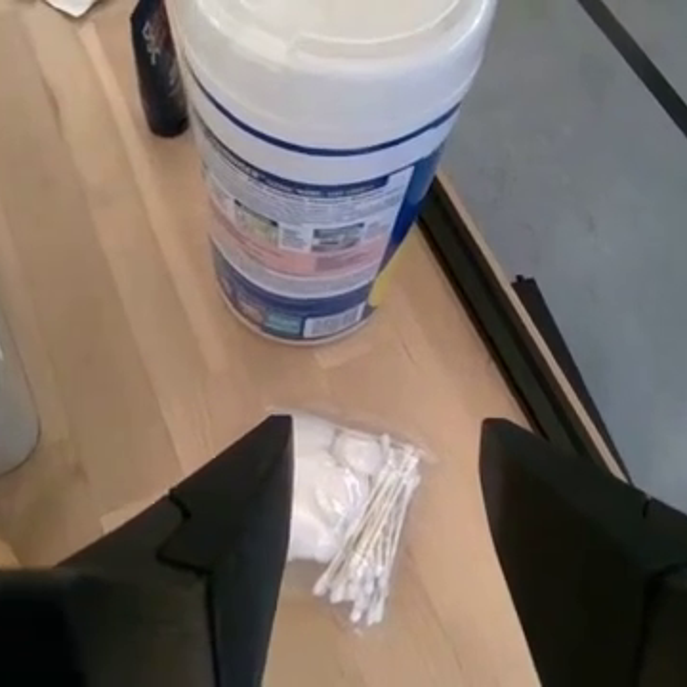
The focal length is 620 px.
TCP move to the small black tube (L/R, U/D, F/B) (cm; count right and up and forward as positive): (-12, +7, +31)
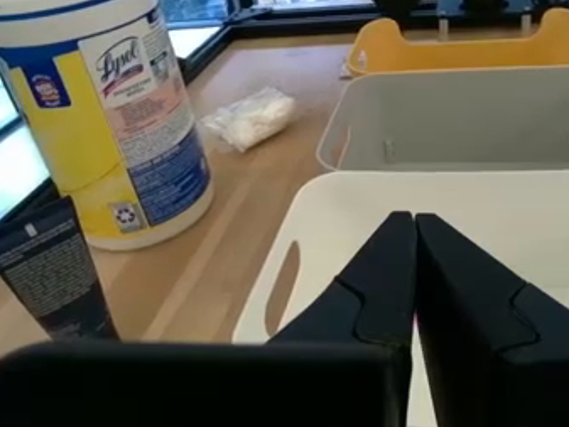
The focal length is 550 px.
TCP move to the small dark tube (L/R, U/D, F/B) (cm; positive means right and up and forward): (-18, -9, +14)
